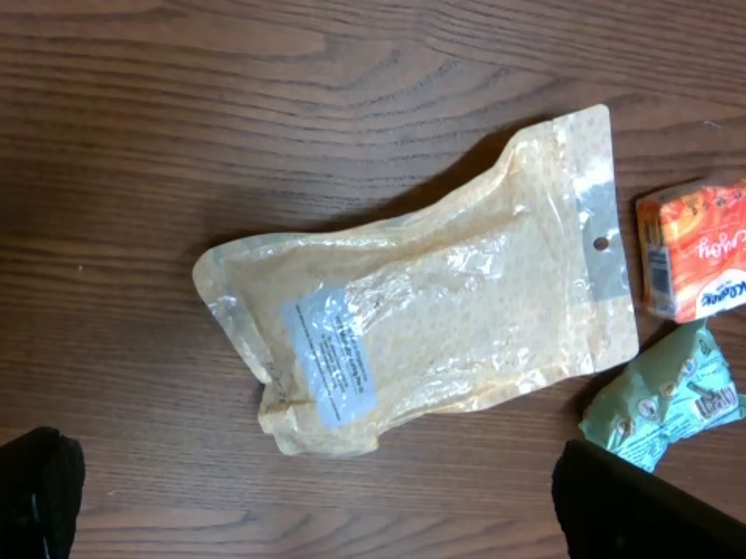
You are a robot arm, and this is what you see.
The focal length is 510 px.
Left or right: which direction should I push the small orange packet at (695, 216) to close its gap with the photo's centre line? Answer: left
Would the teal packet at (672, 396) be cut away before the middle if you cropped the photo bit by bit from its right side? Answer: yes
